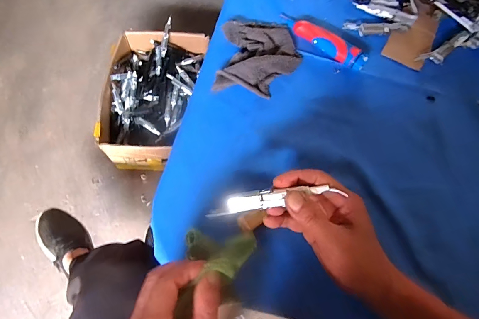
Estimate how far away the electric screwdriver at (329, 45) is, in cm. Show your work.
Edge pixels: (280, 15), (367, 59)
Physical span parallel to the image plane ≈ 15.7 cm
Span in pixels = sqrt((367 - 280)^2 + (59 - 15)^2) = 97 px
Focal length ≈ 320 px
Depth = focal length * physical span / span in pixels = 320 * 15.7 / 97 = 51.8 cm
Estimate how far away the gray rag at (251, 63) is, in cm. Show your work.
Edge pixels: (213, 89), (288, 28)
Physical span parallel to the image plane ≈ 15.2 cm
Span in pixels = sqrt((288 - 213)^2 + (89 - 28)^2) = 97 px
Depth = focal length * physical span / span in pixels = 320 * 15.2 / 97 = 50.1 cm
